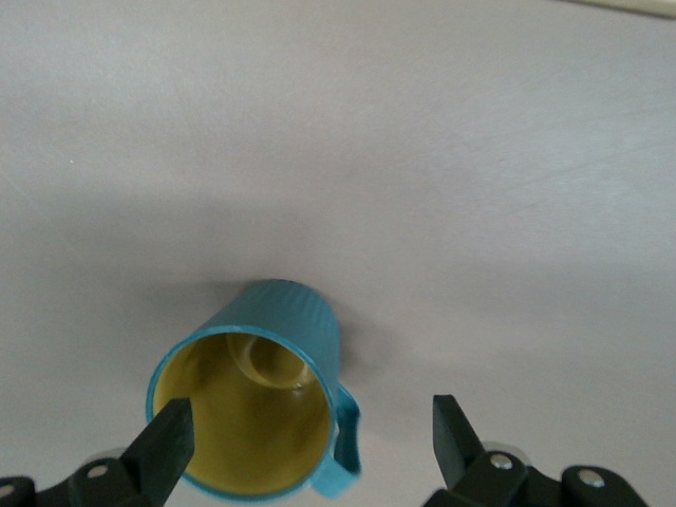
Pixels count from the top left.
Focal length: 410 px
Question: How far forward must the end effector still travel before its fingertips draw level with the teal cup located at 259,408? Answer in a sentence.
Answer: Moving straight along its axis, the tool tip reaches the level of the teal cup located at 259,408 after 7.1 cm.

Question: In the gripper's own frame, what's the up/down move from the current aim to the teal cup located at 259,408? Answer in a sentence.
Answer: Relative to where the jaws point in the wrist view, the teal cup located at 259,408 is 3.8 cm down.

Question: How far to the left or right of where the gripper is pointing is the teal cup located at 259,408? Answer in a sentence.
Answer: The side offset from the fingertips to the teal cup located at 259,408 works out to 3.6 cm to the left.

